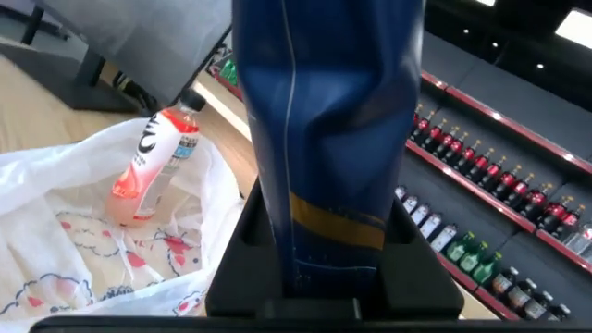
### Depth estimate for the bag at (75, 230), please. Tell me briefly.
Its depth is about 14.7 inches.

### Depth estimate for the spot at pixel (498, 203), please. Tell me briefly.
Its depth is about 67.4 inches.

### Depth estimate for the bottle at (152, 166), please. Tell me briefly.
Its depth is about 15.6 inches.

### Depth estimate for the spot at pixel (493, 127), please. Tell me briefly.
Its depth is about 72.8 inches.

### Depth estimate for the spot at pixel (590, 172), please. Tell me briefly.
Its depth is about 60.9 inches.

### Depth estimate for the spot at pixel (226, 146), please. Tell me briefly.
Its depth is about 28.6 inches.

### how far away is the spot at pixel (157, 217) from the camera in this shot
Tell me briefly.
About 18.4 inches from the camera.

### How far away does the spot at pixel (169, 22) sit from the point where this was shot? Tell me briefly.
26.3 inches or so.

